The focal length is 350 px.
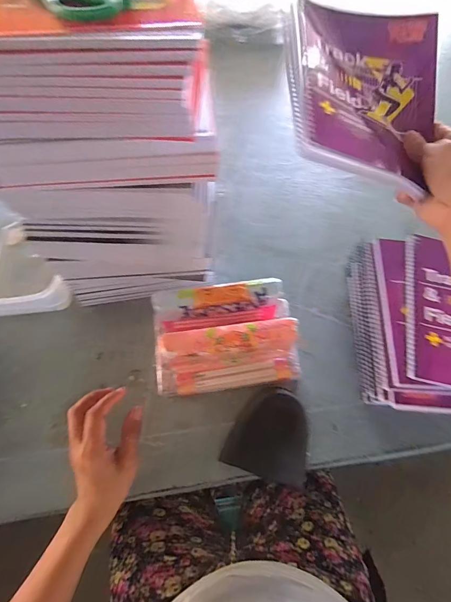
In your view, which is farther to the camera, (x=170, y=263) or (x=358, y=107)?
(x=170, y=263)

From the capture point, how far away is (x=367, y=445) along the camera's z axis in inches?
16.53

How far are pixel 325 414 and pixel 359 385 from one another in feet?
0.201

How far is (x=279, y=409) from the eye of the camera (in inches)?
16.53

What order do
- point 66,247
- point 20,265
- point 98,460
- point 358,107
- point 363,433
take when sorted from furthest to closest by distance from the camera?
1. point 20,265
2. point 66,247
3. point 363,433
4. point 98,460
5. point 358,107

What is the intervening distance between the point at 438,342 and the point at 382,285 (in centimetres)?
9.1

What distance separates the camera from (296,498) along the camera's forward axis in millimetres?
538

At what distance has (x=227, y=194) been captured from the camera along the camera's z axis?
24.67 inches

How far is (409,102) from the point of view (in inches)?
13.17

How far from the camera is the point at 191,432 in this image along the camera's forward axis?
46.8 cm

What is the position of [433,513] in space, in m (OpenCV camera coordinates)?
(0.383, 0.391, 0.603)

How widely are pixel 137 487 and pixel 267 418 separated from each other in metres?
0.178

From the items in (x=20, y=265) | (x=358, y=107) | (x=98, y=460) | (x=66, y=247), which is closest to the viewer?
(x=358, y=107)

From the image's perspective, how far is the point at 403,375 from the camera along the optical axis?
0.363m

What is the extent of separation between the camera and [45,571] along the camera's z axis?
1.144 ft

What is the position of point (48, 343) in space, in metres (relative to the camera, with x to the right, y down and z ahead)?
(-0.248, 0.060, 0.503)

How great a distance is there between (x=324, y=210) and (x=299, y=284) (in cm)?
17.0

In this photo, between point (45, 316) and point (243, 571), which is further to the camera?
point (45, 316)

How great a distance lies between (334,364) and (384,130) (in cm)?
29.4

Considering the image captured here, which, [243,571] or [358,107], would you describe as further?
[243,571]

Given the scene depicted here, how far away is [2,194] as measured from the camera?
1.135 feet

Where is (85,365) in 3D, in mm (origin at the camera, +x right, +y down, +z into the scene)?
(-191, 89, 488)

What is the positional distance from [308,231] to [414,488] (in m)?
0.534
